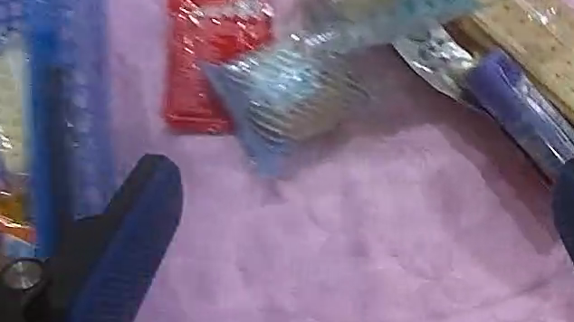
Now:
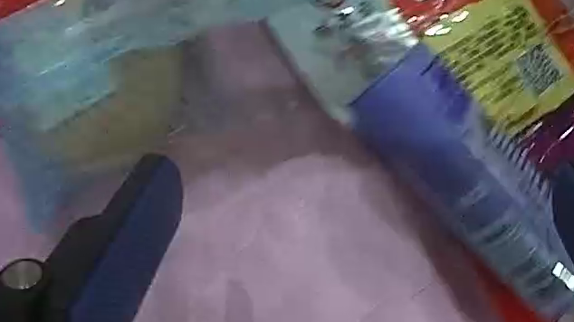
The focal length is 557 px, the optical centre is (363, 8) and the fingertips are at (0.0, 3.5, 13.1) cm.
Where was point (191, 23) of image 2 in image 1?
[361, 45]
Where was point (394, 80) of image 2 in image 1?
[479, 69]
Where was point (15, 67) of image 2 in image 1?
[253, 80]
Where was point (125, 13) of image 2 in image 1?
[318, 46]
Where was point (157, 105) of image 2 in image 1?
[340, 94]
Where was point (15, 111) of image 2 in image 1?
[256, 105]
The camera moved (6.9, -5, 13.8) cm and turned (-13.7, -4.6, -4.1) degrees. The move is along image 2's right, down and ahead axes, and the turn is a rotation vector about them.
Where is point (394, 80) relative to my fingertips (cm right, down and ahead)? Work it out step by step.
In image 1: (479, 69)
Lens distortion: small
With the camera's turn undone = (479, 69) rotated by (13.7, 4.6, 4.1) degrees = (527, -55)
Shift in y = -55 - 80 = -135 px
Pixels from centre = -55 - 8 = -63 px
Depth = (focal length * move down - pixels from centre * move ahead) / shift = (557 * (-5) - (-63) * 13.8) / (-135) = (-2785 - (-869.4)) / (-135) = -1915.6 / (-135) = 14.2 cm
Right of the camera = (x - centre x) * depth / focal length = (394 - 363) * 14.2 / 557 = 0.8 cm
Down from the camera = (y - centre y) * depth / focal length = (80 - 8) * 14.2 / 557 = 1.8 cm
From the fingertips = (right, down, depth) - fingertips = (0.8, 1.8, 14.2) - (0.0, 3.5, 13.1) = (0.8, -1.7, 1.1) cm
Between the fingers? maybe
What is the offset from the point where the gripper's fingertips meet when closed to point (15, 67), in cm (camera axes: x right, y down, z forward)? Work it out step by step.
In image 1: (253, 80)
Lens distortion: too large to triangulate
Estimated depth ≈ 13.8 cm
Right of the camera ≈ -10.1 cm
Down from the camera ≈ 1.7 cm
From the fingertips = (right, down, depth) - fingertips = (-10.1, 1.7, 13.8) - (0.0, 3.5, 13.1) = (-10.1, -1.8, 0.7) cm
Between the fingers? no
